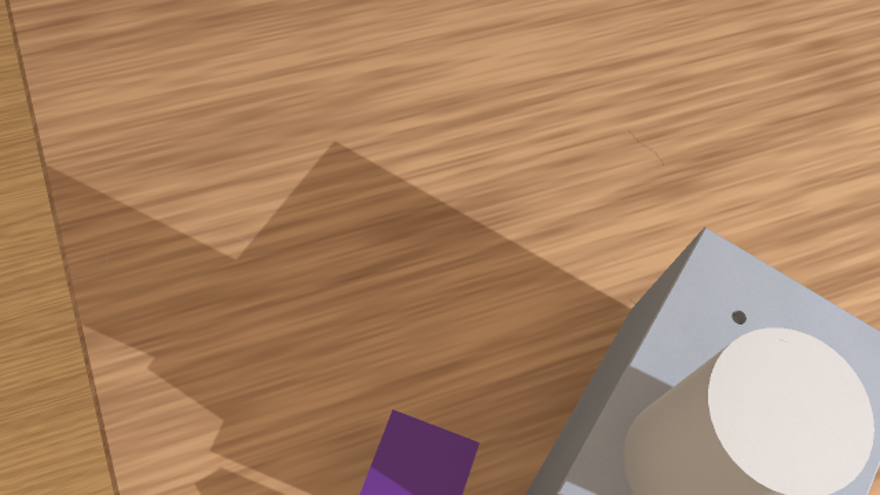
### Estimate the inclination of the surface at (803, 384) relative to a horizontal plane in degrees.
0 degrees

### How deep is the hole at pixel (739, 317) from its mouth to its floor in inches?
0.2in

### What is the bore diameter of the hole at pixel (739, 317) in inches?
0.2in

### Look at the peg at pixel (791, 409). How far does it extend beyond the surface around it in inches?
2.3in

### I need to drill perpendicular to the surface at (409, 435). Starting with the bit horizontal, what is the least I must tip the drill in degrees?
90 degrees

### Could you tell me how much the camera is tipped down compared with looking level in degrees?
65 degrees

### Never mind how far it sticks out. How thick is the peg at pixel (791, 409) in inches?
1.4in

